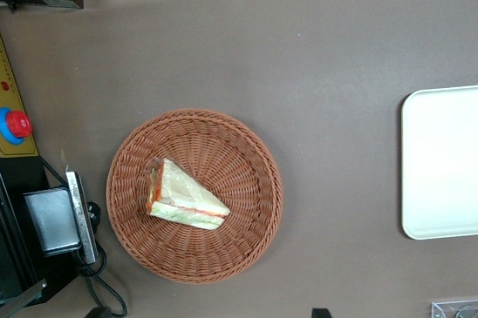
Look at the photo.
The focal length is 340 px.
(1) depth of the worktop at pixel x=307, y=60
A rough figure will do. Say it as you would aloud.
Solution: Fifty-seven centimetres
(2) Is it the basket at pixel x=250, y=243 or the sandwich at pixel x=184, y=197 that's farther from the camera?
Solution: The basket
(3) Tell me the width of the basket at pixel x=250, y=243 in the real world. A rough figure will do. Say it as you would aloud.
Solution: Twenty-nine centimetres
